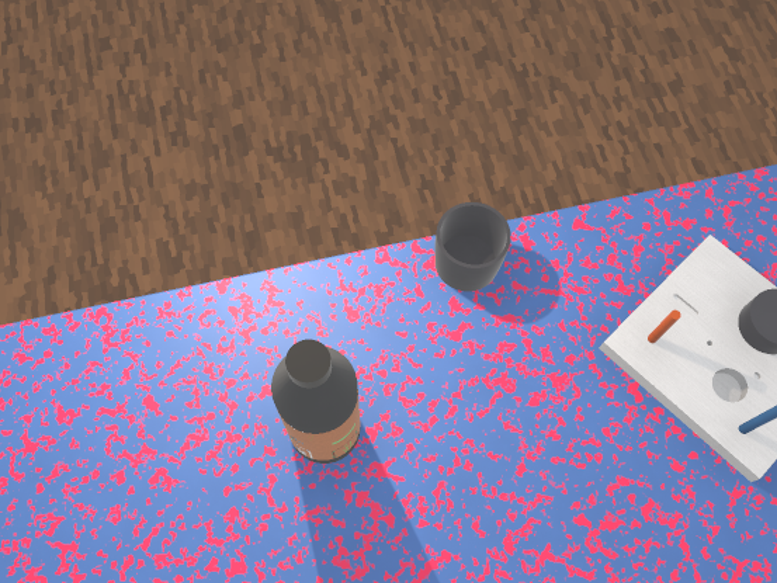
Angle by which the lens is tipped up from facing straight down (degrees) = 24
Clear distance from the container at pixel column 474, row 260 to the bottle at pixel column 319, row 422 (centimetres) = 14.5
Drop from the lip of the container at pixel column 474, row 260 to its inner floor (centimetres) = 5.3
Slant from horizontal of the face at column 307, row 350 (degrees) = 0
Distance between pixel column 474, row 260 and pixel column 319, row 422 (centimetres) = 26.7
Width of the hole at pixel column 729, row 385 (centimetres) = 3.1
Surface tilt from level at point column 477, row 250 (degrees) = 0
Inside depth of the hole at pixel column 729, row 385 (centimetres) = 1.3
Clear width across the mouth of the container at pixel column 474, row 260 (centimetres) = 6.0
